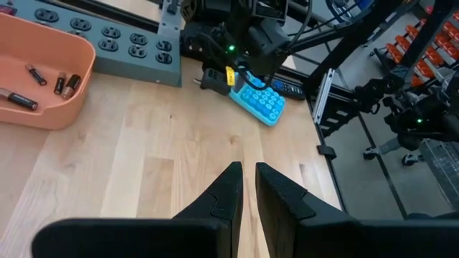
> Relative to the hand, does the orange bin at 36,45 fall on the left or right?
Left
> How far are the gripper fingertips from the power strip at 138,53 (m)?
~0.429 m
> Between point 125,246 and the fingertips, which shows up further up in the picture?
The fingertips
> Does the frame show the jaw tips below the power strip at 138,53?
Yes
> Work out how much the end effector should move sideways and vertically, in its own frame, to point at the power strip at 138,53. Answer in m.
0.194 m left, 0.045 m up
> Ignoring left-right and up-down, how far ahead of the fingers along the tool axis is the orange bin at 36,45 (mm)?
~289 mm
